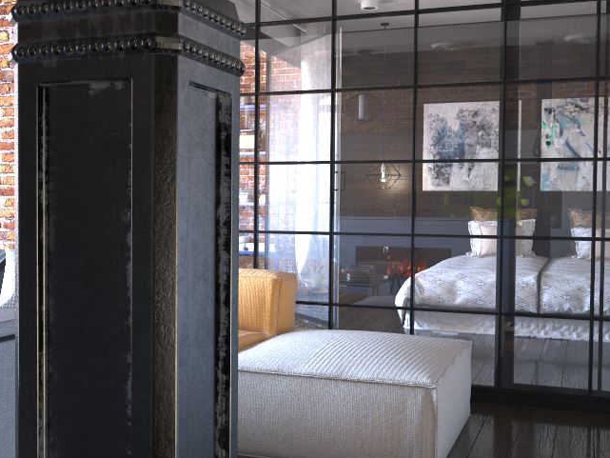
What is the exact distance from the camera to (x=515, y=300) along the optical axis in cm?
420

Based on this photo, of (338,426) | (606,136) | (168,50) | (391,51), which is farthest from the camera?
(391,51)

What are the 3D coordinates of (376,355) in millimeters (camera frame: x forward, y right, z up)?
(3307, 275, -491)

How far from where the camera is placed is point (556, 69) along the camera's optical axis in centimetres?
412

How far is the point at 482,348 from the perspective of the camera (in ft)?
14.0

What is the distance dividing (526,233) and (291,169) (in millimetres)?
1240

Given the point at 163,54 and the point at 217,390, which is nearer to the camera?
the point at 163,54

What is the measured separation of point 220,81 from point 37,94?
152 millimetres

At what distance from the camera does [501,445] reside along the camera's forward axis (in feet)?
11.5

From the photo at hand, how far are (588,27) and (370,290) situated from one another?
1636 millimetres

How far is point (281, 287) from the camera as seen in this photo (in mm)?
4020

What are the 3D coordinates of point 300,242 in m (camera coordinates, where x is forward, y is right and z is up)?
(4.53, -0.03, -0.07)

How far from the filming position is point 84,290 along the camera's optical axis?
66 centimetres

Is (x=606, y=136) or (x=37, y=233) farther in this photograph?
(x=606, y=136)

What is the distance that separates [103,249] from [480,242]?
3.74 metres

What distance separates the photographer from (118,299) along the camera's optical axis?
653mm

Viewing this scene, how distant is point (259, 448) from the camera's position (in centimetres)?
321

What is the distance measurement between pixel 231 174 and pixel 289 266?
150 inches

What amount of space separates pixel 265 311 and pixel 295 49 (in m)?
1.45

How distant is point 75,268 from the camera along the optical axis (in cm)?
66

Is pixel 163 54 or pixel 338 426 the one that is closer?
pixel 163 54

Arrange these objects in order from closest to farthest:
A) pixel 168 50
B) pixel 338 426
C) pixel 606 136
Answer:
pixel 168 50
pixel 338 426
pixel 606 136

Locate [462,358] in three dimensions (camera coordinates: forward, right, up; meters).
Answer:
(3.68, 0.67, -0.55)
